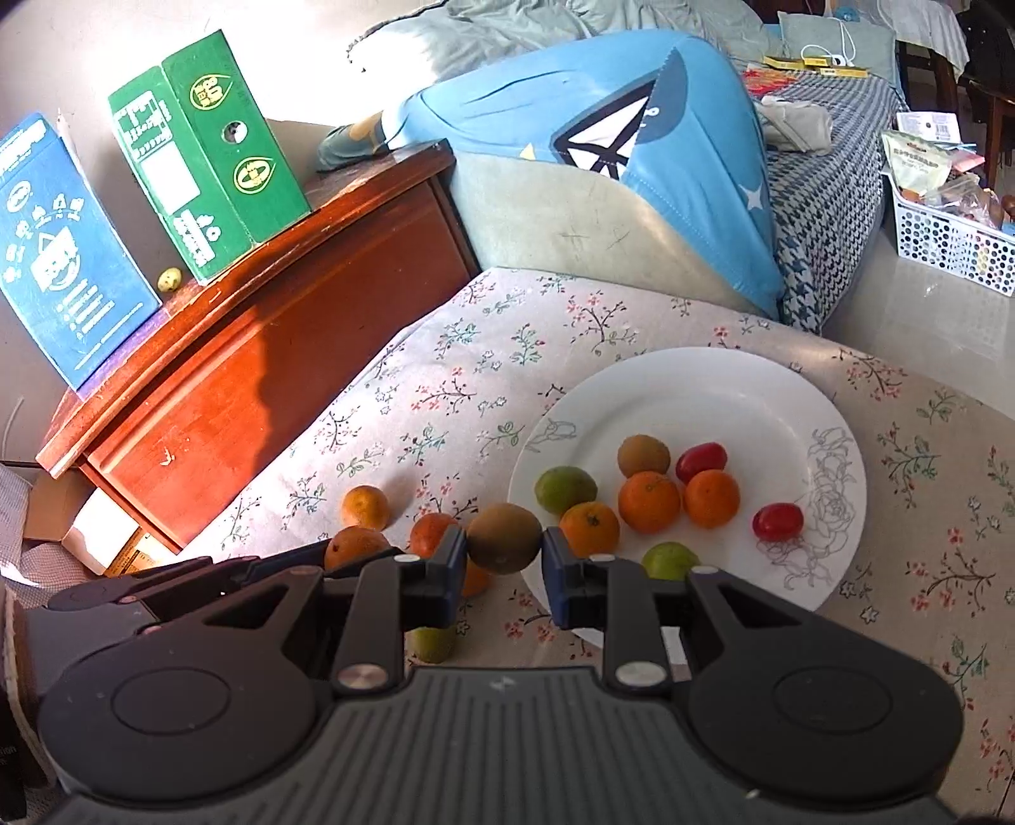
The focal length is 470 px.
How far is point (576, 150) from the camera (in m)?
0.324
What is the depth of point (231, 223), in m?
0.313
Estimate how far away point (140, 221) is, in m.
0.418
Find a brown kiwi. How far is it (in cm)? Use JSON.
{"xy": [505, 537], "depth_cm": 14.2}
